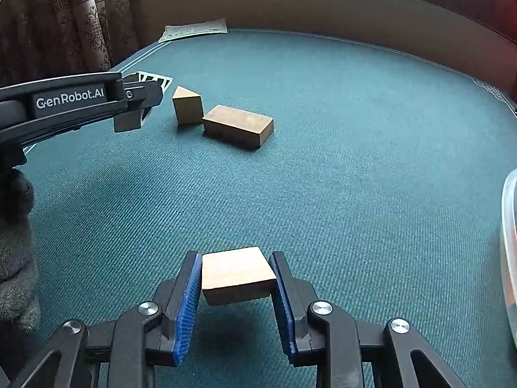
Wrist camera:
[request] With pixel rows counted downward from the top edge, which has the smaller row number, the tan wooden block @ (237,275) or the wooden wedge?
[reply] the wooden wedge
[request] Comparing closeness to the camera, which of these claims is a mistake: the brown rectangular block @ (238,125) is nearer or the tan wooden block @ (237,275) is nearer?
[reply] the brown rectangular block is nearer
